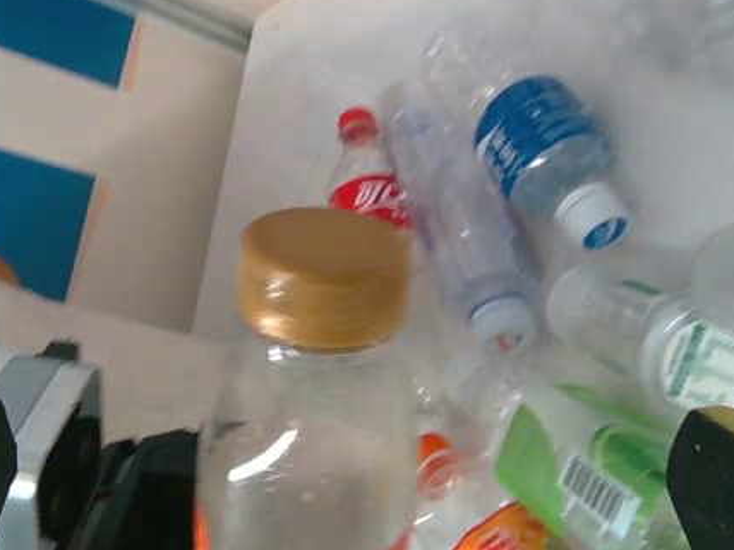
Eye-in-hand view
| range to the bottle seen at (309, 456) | 152 mm |
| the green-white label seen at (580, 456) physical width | 69 mm |
